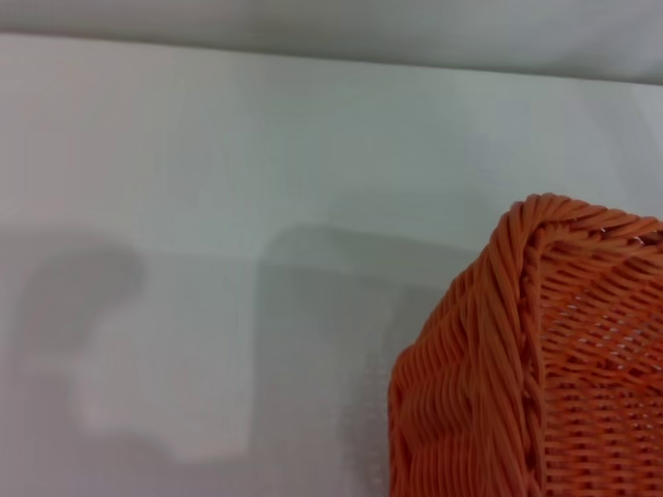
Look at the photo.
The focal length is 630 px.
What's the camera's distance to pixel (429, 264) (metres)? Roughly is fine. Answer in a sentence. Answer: Along the camera's viewing axis, pixel (429, 264) is 0.35 meters out.
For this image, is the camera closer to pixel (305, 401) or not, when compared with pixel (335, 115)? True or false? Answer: True.
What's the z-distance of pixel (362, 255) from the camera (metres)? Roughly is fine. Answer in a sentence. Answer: Pixel (362, 255) sits 0.33 meters from the camera.
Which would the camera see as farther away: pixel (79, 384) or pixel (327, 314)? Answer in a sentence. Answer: Comparing how far pixel (79, 384) and pixel (327, 314) are from the camera, the farther is pixel (327, 314).
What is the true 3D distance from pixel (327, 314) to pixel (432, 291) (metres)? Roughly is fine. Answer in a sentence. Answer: distance from pixel (327, 314) to pixel (432, 291) is roughly 0.07 meters
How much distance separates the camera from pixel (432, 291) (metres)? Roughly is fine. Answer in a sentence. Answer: The scene depth at pixel (432, 291) is 0.34 meters.
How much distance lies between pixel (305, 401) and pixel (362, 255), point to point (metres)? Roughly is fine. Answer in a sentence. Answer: In the real scene, pixel (305, 401) and pixel (362, 255) are separated by 0.09 meters, point to point.
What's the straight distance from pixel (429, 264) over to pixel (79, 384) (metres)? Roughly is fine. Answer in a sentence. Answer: The vector from pixel (429, 264) to pixel (79, 384) has a length of 0.19 meters.
